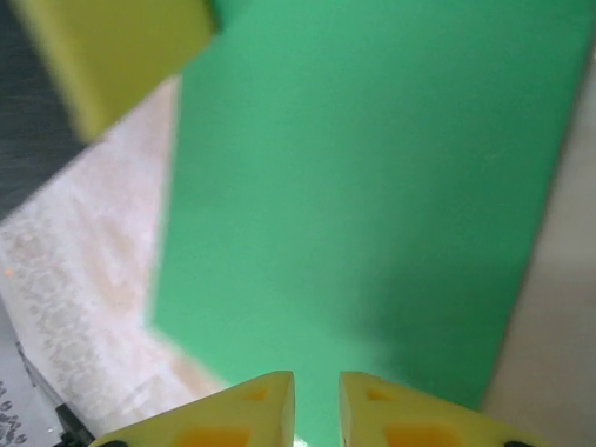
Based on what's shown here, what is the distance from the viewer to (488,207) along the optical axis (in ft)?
0.24

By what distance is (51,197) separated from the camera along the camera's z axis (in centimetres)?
26.3

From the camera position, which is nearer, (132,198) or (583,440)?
(583,440)

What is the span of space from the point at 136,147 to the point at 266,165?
0.07 m

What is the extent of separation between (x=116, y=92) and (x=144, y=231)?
10.7cm

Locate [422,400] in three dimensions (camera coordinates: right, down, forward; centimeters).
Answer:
(2.1, 2.9, 7.6)

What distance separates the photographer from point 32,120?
0.07 metres

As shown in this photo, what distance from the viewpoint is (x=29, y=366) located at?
63.2 cm

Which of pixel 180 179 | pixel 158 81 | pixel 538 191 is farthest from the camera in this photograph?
pixel 180 179

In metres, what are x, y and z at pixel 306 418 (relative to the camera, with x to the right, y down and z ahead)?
(0.002, 0.057, 0.135)

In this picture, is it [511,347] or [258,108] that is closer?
[511,347]

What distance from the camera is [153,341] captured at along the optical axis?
21.3 cm

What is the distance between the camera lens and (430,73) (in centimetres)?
7.2

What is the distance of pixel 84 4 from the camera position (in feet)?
0.24

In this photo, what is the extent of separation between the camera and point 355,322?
106mm

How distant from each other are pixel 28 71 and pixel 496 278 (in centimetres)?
8.0

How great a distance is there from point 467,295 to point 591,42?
44 mm

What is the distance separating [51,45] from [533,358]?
0.299 ft

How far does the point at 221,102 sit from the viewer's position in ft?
0.38

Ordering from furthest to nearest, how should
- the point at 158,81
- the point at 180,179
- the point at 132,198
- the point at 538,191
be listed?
the point at 132,198 → the point at 180,179 → the point at 158,81 → the point at 538,191

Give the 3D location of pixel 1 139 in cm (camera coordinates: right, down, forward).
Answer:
(-4.6, -1.3, 7.3)

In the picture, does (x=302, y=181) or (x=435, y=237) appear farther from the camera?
(x=302, y=181)

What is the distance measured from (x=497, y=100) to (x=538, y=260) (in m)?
0.03
